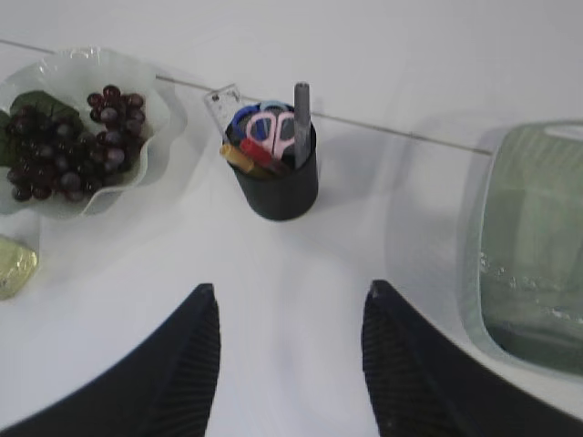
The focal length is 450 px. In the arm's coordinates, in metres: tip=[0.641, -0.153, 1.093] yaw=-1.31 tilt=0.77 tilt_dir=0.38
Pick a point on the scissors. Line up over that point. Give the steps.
Scissors: at (271, 143)
Where the gripper would land: (321, 339)
Error right in the image ~ -0.036 m
Error up in the image ~ 0.164 m
Image right, in the arm's axes = (cos(yaw), sin(yaw)) = (cos(-1.31), sin(-1.31)) = (0.258, -0.966)
Image up, in the arm's axes = (-sin(yaw), cos(yaw)) = (0.966, 0.258)
Move = error right * image right + error up * image up = -0.036 * (0.258, -0.966) + 0.164 * (0.966, 0.258) = (0.149, 0.077) m
Goal = tip + move = (0.641, -0.153) + (0.149, 0.077) = (0.790, -0.076) m
Length of the move = sqrt(0.149**2 + 0.077**2) = 0.168 m
Lined up already (within 0.02 m)? 0.168 >= 0.02, so no
